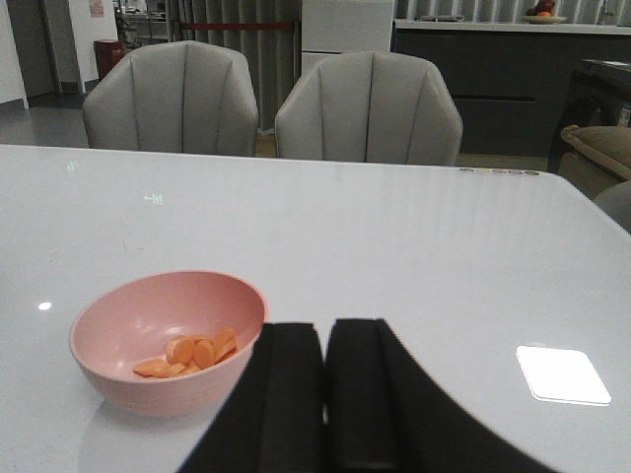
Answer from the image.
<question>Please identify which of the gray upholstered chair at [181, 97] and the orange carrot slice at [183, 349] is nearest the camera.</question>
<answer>the orange carrot slice</answer>
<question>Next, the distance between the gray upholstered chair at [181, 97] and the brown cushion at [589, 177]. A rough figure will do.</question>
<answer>I get 48 inches.</answer>
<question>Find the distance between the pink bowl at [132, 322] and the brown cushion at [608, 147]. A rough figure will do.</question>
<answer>Somewhere around 57 inches.</answer>
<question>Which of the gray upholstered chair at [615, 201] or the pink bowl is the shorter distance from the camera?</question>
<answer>the pink bowl</answer>
